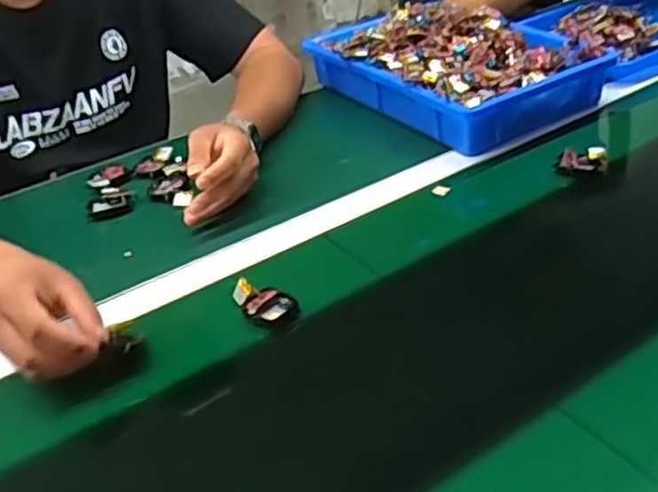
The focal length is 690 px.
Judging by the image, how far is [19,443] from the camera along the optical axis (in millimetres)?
538

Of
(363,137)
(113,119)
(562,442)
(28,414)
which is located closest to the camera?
(562,442)

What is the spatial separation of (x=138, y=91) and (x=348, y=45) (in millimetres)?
299

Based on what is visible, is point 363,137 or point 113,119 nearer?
point 363,137

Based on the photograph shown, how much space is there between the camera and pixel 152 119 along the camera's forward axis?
1024 millimetres

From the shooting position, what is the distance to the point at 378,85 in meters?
0.88

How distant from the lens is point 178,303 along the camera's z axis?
1.988 ft

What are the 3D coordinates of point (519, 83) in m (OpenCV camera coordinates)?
(0.220, -0.186, 0.795)

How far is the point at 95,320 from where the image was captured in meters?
0.56

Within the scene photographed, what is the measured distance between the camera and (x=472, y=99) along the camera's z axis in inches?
30.81

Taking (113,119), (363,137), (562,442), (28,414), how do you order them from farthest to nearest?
(113,119)
(363,137)
(28,414)
(562,442)

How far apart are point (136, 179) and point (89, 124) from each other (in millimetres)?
194

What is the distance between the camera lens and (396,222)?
2.306 feet

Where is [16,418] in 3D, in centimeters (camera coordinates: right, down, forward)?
(-24.5, 13.6, 55.5)

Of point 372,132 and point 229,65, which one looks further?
point 229,65

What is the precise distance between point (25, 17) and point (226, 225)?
402mm

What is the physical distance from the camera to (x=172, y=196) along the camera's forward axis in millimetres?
776

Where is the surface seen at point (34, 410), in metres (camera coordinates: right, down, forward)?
(-0.233, 0.132, 0.560)

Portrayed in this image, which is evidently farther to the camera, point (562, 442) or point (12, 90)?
point (12, 90)

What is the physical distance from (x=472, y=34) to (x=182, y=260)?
1.655ft

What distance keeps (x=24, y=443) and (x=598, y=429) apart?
42.5 cm

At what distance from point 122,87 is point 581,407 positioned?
760mm

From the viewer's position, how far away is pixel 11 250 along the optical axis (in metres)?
0.61
